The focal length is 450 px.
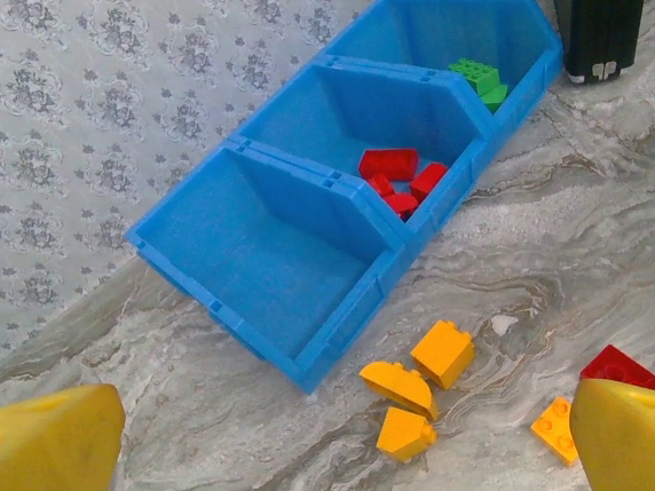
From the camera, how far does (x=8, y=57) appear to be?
0.461 meters

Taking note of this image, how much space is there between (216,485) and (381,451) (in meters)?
0.148

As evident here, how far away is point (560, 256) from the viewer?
1.309ft

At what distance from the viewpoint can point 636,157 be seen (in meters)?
0.431

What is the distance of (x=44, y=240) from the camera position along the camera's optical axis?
571mm

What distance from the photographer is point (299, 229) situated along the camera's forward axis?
0.530 metres

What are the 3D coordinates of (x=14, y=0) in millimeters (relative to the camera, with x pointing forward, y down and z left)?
(442, -241, 308)

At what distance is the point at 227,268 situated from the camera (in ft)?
1.757

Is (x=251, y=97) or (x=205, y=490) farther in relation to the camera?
(x=251, y=97)

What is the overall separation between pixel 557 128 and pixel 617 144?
0.065 m

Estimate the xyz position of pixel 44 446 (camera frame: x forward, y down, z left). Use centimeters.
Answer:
(7.2, 3.2, 4.5)

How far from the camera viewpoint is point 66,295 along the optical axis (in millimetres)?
624

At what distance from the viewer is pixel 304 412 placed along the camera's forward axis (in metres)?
0.400

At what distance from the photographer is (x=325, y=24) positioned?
63.4 centimetres

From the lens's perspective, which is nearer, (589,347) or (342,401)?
(589,347)

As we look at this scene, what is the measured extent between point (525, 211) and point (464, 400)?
0.199 meters

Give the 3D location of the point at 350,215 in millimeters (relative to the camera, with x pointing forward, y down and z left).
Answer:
(399, -26, -21)

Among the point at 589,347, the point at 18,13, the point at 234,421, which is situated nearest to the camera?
the point at 589,347

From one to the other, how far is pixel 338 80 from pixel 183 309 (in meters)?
0.324

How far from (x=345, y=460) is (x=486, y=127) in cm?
33.2

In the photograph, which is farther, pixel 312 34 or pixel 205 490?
pixel 312 34

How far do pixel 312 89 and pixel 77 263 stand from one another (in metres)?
0.389

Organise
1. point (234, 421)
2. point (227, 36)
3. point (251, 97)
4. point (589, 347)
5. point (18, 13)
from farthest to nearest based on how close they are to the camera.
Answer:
point (251, 97) > point (227, 36) > point (18, 13) > point (234, 421) > point (589, 347)
